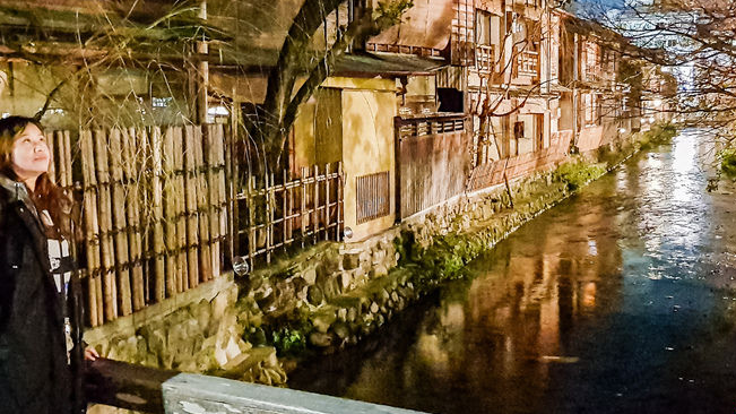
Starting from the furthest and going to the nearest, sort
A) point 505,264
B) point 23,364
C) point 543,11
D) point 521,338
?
point 543,11 > point 505,264 > point 521,338 > point 23,364

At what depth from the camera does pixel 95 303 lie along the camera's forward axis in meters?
6.93

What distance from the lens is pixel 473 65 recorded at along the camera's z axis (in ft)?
66.7

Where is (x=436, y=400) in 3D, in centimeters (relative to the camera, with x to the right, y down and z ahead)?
(107, 295, 965)

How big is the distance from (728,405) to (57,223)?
928cm

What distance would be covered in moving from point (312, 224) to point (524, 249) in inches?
369

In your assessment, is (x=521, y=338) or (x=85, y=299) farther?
(x=521, y=338)

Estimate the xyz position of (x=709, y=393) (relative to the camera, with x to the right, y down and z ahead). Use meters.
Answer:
(5.23, 2.84, 9.33)

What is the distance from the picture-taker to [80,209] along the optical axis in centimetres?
661

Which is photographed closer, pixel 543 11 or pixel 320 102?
pixel 320 102

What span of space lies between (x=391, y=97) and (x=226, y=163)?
5951 mm

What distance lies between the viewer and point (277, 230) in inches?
416

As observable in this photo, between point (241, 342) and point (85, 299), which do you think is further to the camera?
point (241, 342)

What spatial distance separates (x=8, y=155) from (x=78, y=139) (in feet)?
11.9

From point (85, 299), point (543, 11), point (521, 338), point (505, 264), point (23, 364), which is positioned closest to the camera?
point (23, 364)

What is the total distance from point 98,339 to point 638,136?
4723 centimetres

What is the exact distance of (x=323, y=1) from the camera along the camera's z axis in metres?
9.89

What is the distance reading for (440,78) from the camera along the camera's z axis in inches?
742

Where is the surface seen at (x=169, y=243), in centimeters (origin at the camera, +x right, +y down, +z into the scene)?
(-240, 43, 784)

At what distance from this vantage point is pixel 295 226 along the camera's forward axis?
11.0 m

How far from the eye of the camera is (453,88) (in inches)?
760

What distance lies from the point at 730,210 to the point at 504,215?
33.1 feet

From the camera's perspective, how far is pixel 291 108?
33.6ft
